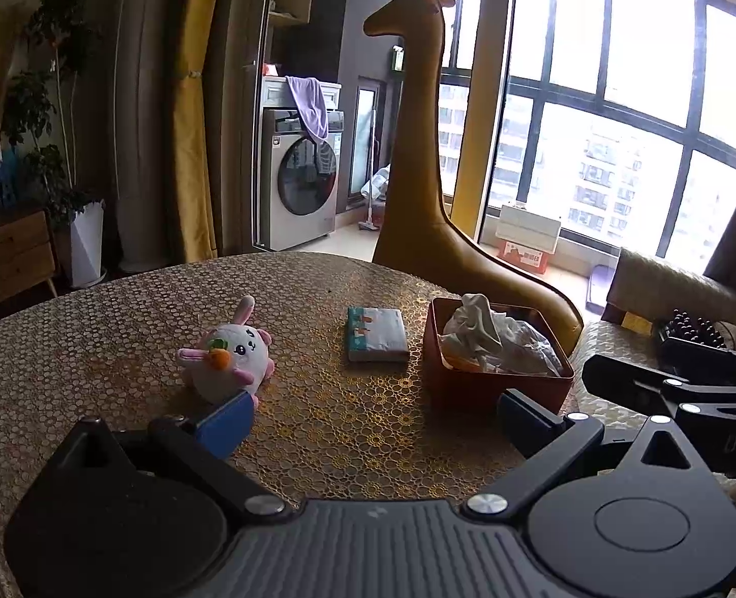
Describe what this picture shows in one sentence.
A black gripper faces a patterned table holding a plush bunny, a small flat pack and a red bin, with a washing machine and tall windows in the background.
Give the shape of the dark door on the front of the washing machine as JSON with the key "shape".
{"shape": "round"}
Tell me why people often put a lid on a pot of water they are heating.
A lid traps heat, so the water boils faster.
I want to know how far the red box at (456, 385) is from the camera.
Depth: 0.423 m.
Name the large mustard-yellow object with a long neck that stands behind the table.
It is a giraffe-shaped piece of furniture or decor.
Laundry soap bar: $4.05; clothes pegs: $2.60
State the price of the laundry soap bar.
It costs $4.05.
